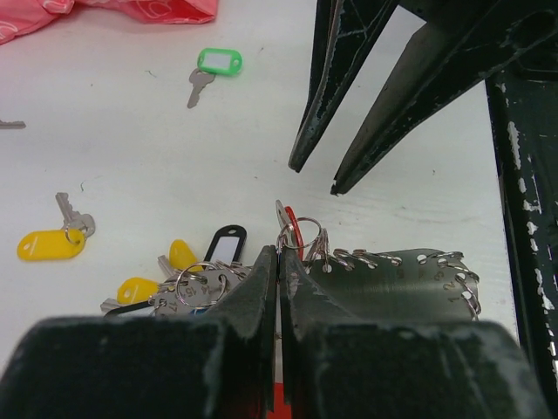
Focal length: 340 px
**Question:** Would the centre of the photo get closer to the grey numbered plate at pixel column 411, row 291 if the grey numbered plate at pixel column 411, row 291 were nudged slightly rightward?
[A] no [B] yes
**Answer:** [A] no

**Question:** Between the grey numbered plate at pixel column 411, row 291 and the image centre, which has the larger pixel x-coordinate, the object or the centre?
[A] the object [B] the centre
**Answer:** [A] the object

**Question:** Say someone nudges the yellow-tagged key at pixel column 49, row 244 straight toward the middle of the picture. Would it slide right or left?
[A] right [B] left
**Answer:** [A] right

